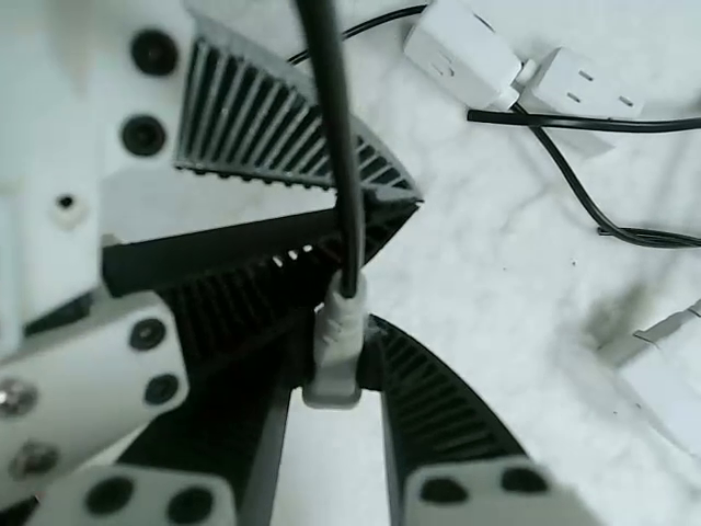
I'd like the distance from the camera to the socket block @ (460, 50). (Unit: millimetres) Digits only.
216
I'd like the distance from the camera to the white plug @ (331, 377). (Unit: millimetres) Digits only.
122
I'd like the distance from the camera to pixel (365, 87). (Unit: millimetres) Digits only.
243
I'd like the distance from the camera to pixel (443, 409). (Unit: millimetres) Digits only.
97
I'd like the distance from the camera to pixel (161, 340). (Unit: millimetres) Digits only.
83
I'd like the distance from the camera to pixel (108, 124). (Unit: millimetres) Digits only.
67
